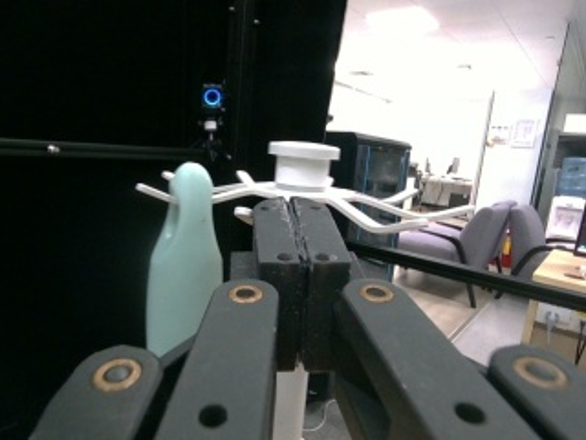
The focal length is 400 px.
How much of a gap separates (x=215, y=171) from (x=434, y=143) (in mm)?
3942

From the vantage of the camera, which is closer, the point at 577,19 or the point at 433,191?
the point at 577,19

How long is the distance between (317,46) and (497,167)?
3.735 meters

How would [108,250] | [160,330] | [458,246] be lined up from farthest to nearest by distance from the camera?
[458,246]
[108,250]
[160,330]

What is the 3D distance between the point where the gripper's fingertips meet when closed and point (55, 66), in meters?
1.124

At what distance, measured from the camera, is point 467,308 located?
118.31 inches

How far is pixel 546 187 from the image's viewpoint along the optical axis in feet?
13.601

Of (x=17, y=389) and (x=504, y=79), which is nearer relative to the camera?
(x=17, y=389)

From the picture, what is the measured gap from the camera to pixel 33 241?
1013mm

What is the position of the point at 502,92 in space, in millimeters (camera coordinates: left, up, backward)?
(-2171, 1326, -4284)

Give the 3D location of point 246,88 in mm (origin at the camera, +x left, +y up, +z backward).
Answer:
(165, 457, -1380)

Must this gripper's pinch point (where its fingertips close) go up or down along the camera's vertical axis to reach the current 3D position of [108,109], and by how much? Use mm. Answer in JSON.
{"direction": "up", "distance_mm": 323}

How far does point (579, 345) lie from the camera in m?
1.266

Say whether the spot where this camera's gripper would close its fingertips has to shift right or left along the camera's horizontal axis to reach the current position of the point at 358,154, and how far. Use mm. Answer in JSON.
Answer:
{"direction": "right", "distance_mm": 232}

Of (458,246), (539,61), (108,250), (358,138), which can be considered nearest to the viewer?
(108,250)

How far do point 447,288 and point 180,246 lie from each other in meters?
3.613

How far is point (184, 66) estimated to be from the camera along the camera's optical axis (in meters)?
1.273

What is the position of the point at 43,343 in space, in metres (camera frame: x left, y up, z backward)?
(0.720, -0.357, -1.091)

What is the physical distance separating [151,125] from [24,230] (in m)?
0.469

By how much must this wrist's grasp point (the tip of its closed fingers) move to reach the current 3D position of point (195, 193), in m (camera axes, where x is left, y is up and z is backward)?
(0.034, 0.015, -0.021)

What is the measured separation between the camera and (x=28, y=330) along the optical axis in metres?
1.052

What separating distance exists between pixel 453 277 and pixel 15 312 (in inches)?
46.34

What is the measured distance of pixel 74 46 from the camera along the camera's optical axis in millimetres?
998

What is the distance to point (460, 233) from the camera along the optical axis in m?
3.073

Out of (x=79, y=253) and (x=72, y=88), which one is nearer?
(x=72, y=88)

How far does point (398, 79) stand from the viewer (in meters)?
4.901

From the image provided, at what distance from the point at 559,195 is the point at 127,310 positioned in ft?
13.313
